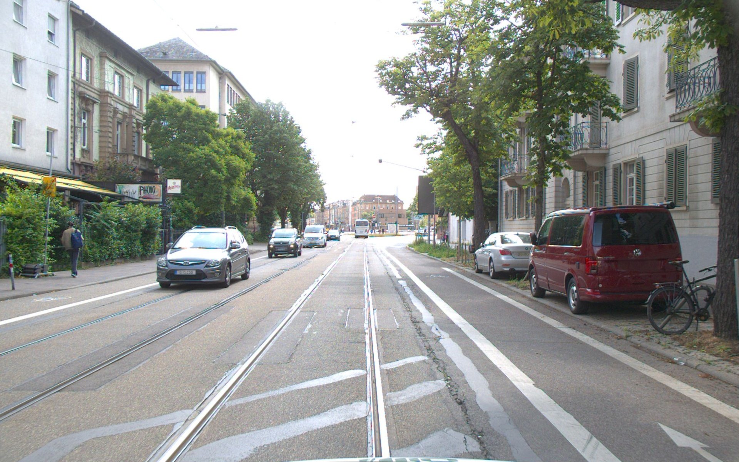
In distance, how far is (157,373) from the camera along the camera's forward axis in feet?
21.1

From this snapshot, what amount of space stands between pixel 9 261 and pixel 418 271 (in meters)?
13.6

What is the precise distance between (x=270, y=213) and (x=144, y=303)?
58.6 meters

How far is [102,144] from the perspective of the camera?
39.6 meters

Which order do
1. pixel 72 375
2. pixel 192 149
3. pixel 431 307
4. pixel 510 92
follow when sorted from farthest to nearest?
pixel 192 149 → pixel 510 92 → pixel 431 307 → pixel 72 375

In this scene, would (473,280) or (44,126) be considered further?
(44,126)

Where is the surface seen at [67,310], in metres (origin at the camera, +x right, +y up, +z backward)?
(-5.81, -1.49, -11.71)

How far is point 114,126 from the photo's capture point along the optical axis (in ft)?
135

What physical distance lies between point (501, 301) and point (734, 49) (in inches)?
277

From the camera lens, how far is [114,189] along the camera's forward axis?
115ft

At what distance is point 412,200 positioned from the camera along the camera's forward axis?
193 feet

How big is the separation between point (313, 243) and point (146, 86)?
17.9m

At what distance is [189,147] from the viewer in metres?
40.5

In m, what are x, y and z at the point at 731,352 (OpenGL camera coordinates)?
(4.42, -1.48, -7.71)

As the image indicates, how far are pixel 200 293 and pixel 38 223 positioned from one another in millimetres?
9149

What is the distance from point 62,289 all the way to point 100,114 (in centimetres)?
2557

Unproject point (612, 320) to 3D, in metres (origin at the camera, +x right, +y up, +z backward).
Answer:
(4.15, -1.55, -10.88)

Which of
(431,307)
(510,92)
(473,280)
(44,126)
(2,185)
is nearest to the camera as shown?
(431,307)

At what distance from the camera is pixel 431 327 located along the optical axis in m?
9.76

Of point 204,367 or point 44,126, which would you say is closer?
point 204,367

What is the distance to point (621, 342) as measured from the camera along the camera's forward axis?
902 cm

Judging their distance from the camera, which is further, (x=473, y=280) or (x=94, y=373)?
(x=473, y=280)

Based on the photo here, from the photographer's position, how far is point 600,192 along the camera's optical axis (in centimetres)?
2439
